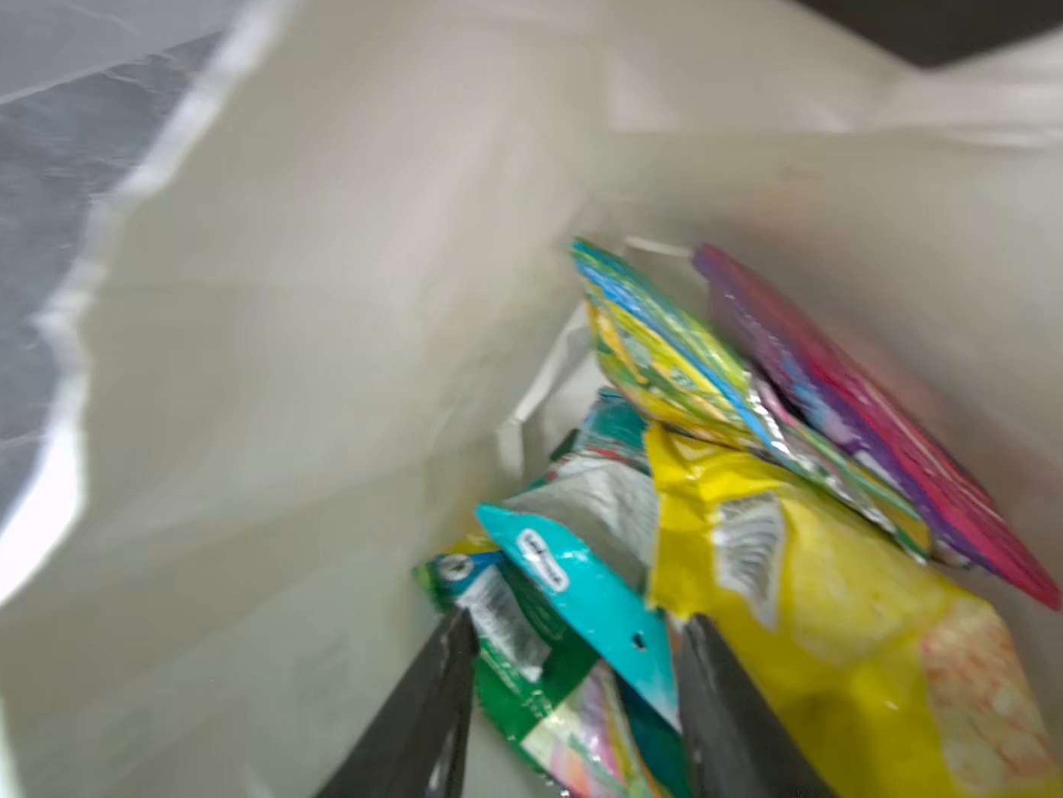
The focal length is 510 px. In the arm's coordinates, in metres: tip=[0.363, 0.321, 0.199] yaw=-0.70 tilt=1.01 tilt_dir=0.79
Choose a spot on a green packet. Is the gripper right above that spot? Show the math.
Green packet: pixel (550, 698)
Going straight down, the gripper lands at: (552, 650)
Error right in the image ≈ 0.000 m
Error up in the image ≈ -0.013 m
Image right, in the arm's axes = (cos(yaw), sin(yaw)) = (cos(-0.70), sin(-0.70)) = (0.765, -0.644)
Image up, in the arm's axes = (-sin(yaw), cos(yaw)) = (0.644, 0.765)
Move = error right × image right + error up × image up = 0.000 × (0.765, -0.644) + (-0.013) × (0.644, 0.765) = (-0.008, -0.010) m
New position = tip + move = (0.363, 0.321) + (-0.008, -0.010) = (0.355, 0.311) m
Distance to move = √((-0.008)² + (-0.010)²) = 0.013 m
Lined up (within 0.02 m)? 0.013 < 0.02, so yes
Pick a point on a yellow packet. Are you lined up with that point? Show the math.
Yellow packet: pixel (878, 657)
Going straight down, the gripper lands at: (552, 650)
Error right in the image ≈ 0.068 m
Error up in the image ≈ -0.003 m
Image right, in the arm's axes = (cos(yaw), sin(yaw)) = (cos(-0.70), sin(-0.70)) = (0.765, -0.644)
Image up, in the arm's axes = (-sin(yaw), cos(yaw)) = (0.644, 0.765)
Move = error right × image right + error up × image up = 0.068 × (0.765, -0.644) + (-0.003) × (0.644, 0.765) = (0.050, -0.046) m
New position = tip + move = (0.363, 0.321) + (0.050, -0.046) = (0.413, 0.275) m
Distance to move = √(0.050² + (-0.046)²) = 0.068 m
Lined up (within 0.02 m)? 0.068 ≥ 0.02, so no
